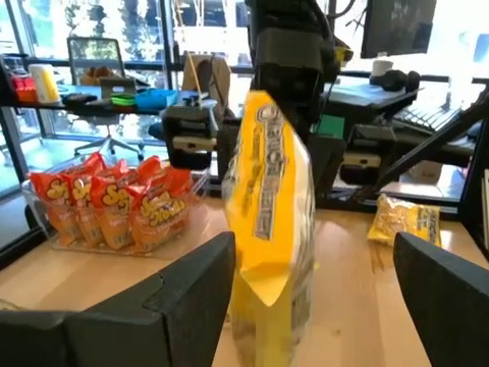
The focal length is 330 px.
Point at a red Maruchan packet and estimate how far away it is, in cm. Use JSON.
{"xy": [159, 209], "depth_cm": 49.8}
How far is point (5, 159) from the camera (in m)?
3.241
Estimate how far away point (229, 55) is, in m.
3.255
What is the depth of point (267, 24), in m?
0.262
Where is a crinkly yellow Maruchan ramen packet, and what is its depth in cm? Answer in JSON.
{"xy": [267, 192], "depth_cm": 15.0}
